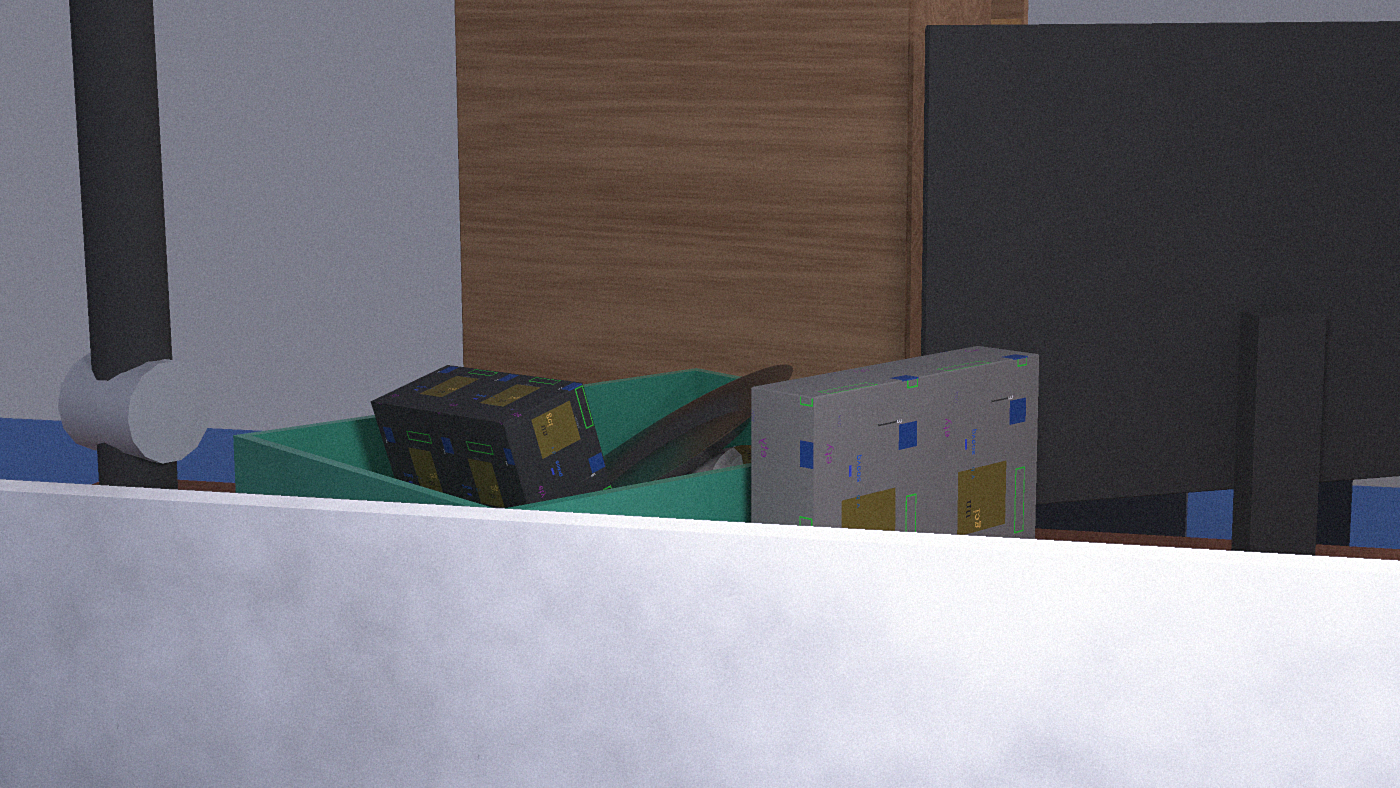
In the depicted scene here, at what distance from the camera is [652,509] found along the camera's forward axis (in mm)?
1294

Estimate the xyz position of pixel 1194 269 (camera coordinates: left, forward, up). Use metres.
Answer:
(-0.354, 1.566, 0.089)

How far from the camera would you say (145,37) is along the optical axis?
1631 millimetres

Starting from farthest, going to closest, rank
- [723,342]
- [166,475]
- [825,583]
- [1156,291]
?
[723,342]
[166,475]
[1156,291]
[825,583]

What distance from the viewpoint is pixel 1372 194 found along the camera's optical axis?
159.9cm

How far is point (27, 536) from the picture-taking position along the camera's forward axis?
96.0 cm

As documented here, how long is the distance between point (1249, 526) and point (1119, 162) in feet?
0.929

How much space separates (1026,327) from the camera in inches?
60.42

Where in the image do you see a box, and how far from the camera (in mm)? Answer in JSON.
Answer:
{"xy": [492, 436], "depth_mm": 1342}

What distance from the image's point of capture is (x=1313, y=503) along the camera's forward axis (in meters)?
1.598

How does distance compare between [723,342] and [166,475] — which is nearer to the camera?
[166,475]

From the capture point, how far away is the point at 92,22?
1.612 meters

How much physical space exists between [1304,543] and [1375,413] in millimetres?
117

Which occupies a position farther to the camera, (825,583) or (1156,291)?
(1156,291)

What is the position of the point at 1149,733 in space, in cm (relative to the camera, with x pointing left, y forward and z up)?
(-17.3, 84.5, -13.1)

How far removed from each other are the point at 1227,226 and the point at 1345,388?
16.2cm

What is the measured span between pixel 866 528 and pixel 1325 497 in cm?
328.3

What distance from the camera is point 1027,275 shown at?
152.8 centimetres

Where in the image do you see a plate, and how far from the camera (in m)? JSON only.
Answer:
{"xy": [689, 432], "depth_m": 1.546}
